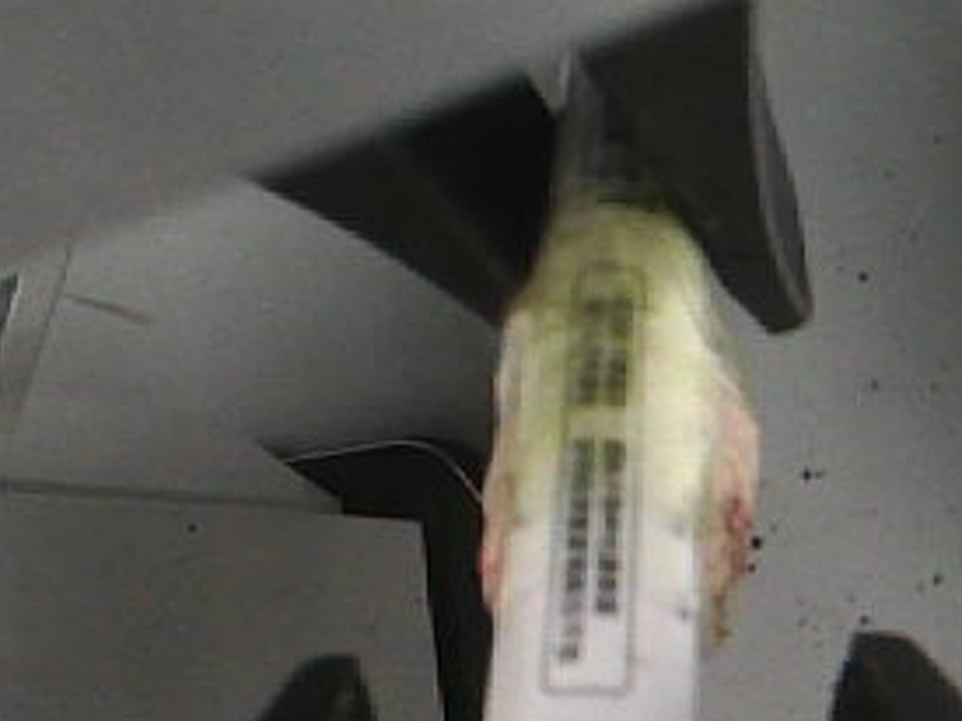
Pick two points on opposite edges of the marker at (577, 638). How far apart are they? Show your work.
Physical size ≈ 1.5 cm
Endpoints: (492, 630), (704, 650)
Apparent size = √((704 - 492)² + (650 - 630)²) = 213 px
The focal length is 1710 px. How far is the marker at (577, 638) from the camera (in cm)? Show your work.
Depth = focal length · physical size / apparent size = 1710 · 1.5 / 213 = 12.0 cm
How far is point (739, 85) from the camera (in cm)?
13.3
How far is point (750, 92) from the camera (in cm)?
13.5
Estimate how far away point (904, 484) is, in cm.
111.3
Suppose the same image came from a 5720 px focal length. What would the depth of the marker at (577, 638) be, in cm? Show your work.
Depth = focal length · physical size / apparent size = 5720 · 1.5 / 213 = 40.3 cm
